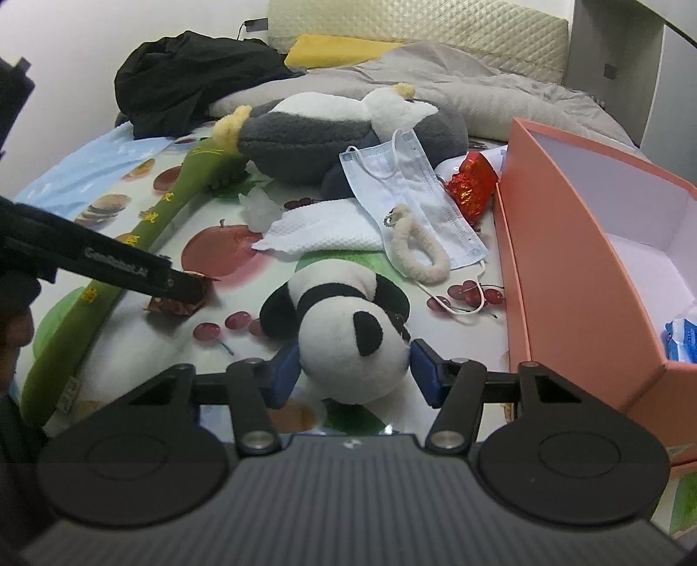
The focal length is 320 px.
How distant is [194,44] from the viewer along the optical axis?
1.904ft

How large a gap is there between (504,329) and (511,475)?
0.207 metres

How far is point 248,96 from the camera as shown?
2.039 ft

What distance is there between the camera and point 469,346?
21.6 centimetres

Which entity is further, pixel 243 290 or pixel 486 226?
pixel 486 226

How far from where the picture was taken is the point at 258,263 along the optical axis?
282 millimetres

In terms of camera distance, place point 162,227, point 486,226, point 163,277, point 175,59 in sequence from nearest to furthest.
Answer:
1. point 163,277
2. point 162,227
3. point 486,226
4. point 175,59

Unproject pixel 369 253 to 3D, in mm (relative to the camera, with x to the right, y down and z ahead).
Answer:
(14, -15, 298)

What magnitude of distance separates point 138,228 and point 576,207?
1.173 feet

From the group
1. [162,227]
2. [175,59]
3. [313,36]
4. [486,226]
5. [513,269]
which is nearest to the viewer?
[513,269]

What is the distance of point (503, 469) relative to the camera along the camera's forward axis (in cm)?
4.4

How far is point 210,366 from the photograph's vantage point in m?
0.196

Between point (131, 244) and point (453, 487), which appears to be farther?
point (131, 244)

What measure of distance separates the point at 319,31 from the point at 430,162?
69.38 inches

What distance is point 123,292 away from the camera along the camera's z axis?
0.242 m

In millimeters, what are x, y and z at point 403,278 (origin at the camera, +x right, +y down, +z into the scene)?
(41, 8, 270)

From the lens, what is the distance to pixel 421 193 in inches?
13.06

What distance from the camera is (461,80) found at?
0.790 meters

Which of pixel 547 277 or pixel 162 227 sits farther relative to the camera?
pixel 162 227

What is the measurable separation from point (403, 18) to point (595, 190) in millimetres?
1724

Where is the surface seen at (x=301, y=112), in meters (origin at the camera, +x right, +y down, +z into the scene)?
(-0.059, -0.176, 0.332)

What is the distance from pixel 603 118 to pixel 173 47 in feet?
4.531

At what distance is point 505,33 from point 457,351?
76.64 inches
